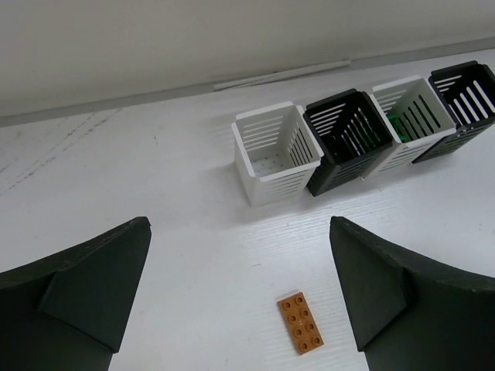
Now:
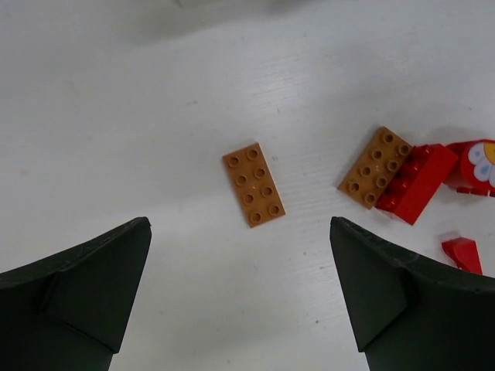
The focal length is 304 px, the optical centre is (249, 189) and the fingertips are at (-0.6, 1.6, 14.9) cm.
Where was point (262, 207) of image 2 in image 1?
[308, 338]
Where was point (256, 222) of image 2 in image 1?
[304, 350]
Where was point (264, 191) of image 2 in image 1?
[309, 327]
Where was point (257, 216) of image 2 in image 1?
[304, 346]
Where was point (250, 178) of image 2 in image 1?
[298, 317]
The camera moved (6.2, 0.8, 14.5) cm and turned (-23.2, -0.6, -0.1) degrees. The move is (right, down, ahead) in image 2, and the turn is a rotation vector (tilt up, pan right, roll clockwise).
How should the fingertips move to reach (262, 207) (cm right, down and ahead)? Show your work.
Match in image 1: (308, 338)
Lens distortion: small
With the camera's turn undone = (308, 338) rotated by (23.2, 0.6, 0.1) degrees = (305, 205)
Parallax in x = 305 - 262 = 43 px
Pixels from centre = 305 - 249 = 56 px
Depth = (focal length × move right - pixels from centre × move ahead) / parallax = (304 × 6.2 - 56 × 14.5) / 43 = (1884.8 - 812) / 43 = 1072.8 / 43 = 24.9 cm
Right of the camera = (x - centre x) × depth / focal length = (262 - 249) × 24.9 / 304 = 1.1 cm
Down from the camera = (y - centre y) × depth / focal length = (207 - 189) × 24.9 / 304 = 1.5 cm
Offset = (right, down, depth) - fingertips = (1.1, 1.5, 24.9) - (-0.6, 1.6, 14.9) = (1.7, -0.1, 10.0) cm
Would closing now pinch that exact spot? no
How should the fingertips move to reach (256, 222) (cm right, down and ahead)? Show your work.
Match in image 1: (304, 350)
Lens distortion: small
With the camera's turn undone = (304, 350) rotated by (23.2, 0.6, 0.1) degrees = (301, 214)
Parallax in x = 301 - 256 = 45 px
Pixels from centre = 301 - 249 = 52 px
Depth = (focal length × move right - pixels from centre × move ahead) / parallax = (304 × 6.2 - 52 × 14.5) / 45 = (1884.8 - 754) / 45 = 1130.8 / 45 = 25.1 cm
Right of the camera = (x - centre x) × depth / focal length = (256 - 249) × 25.1 / 304 = 0.6 cm
Down from the camera = (y - centre y) × depth / focal length = (222 - 189) × 25.1 / 304 = 2.7 cm
Offset = (right, down, depth) - fingertips = (0.6, 2.7, 25.1) - (-0.6, 1.6, 14.9) = (1.2, 1.1, 10.2) cm
Would closing now pinch that exact spot? no
